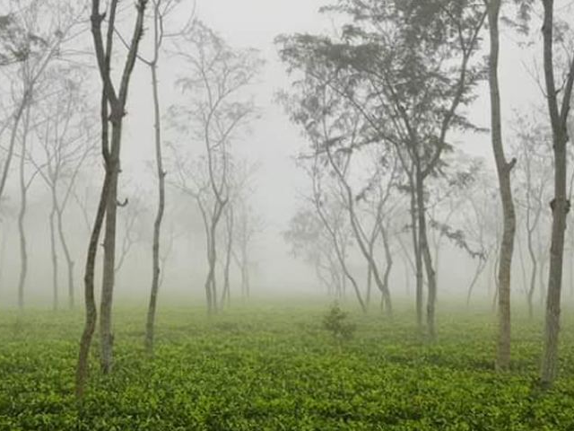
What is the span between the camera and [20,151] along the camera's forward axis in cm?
3687

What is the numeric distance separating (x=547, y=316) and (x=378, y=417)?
554 cm

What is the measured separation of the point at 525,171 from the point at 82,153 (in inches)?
1283

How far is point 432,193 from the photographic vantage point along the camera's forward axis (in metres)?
45.3

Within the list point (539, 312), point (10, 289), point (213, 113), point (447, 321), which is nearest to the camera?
point (447, 321)

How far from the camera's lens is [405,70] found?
22503 millimetres

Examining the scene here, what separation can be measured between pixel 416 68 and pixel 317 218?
47.1 m

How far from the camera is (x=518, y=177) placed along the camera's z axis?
175ft

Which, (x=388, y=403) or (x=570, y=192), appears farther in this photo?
(x=570, y=192)

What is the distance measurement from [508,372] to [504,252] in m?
2.78

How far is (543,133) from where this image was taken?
3837 centimetres

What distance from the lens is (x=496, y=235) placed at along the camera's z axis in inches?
2530

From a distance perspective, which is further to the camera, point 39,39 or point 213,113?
point 213,113

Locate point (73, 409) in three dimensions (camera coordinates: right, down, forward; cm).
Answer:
(-333, 303, 850)

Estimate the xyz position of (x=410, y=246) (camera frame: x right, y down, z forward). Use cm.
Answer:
(1644, 430, 8299)

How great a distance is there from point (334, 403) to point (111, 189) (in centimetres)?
585

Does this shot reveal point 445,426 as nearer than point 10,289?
Yes

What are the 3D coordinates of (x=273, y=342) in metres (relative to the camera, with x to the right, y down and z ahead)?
(-0.53, 4.17, 18.99)

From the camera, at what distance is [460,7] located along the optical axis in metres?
19.8

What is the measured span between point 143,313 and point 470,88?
20586 mm

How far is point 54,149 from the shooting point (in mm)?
37195

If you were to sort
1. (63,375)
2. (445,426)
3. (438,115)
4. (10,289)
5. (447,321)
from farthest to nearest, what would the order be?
1. (10,289)
2. (447,321)
3. (438,115)
4. (63,375)
5. (445,426)

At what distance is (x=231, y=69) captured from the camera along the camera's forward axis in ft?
113
